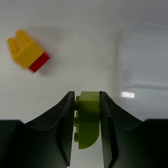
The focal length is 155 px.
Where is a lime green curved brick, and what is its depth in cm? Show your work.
Pixel: (89, 117)
Endpoints: (87, 91), (87, 147)
Size in the image = 147 - 91 = 56 px
Real size: about 5.1 cm
Distance = focal length * real size / size in the image = 155 * 5.1 / 56 = 14.1 cm
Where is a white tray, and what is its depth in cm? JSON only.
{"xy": [158, 58], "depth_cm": 23.3}
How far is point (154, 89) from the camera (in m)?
0.230
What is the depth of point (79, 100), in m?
0.131
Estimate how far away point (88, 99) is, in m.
0.132
